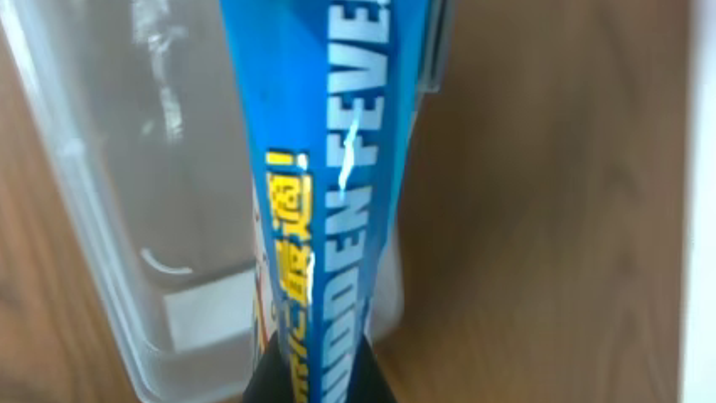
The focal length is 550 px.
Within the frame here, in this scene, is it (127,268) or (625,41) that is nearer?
(127,268)

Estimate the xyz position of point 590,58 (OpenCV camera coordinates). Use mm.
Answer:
(174, -108, 417)

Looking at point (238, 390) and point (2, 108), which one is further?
point (238, 390)

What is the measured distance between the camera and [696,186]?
0.49m

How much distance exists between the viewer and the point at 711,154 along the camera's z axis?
0.47m

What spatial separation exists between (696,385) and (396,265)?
0.39m

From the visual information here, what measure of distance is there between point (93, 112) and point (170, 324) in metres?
0.14

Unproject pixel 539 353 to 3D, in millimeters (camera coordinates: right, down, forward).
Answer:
(158, 132, 497)

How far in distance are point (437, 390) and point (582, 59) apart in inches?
11.07

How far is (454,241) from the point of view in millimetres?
415

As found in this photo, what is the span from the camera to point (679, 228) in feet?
1.73

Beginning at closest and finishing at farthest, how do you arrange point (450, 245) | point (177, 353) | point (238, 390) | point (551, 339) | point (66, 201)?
1. point (66, 201)
2. point (177, 353)
3. point (238, 390)
4. point (450, 245)
5. point (551, 339)

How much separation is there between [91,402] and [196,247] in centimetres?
11.6

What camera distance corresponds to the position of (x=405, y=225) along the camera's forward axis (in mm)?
391

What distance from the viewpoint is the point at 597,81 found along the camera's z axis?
42.7 cm

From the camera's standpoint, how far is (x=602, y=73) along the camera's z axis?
426mm

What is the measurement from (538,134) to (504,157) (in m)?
0.03

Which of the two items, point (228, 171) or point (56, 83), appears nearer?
point (56, 83)

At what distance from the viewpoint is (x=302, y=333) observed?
67 mm

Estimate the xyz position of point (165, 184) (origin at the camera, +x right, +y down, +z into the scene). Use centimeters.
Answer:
(-11.1, -1.0, 30.9)

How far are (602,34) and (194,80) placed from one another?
303mm

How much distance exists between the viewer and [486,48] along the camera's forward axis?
1.226 ft

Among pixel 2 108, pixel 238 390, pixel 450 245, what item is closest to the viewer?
pixel 2 108
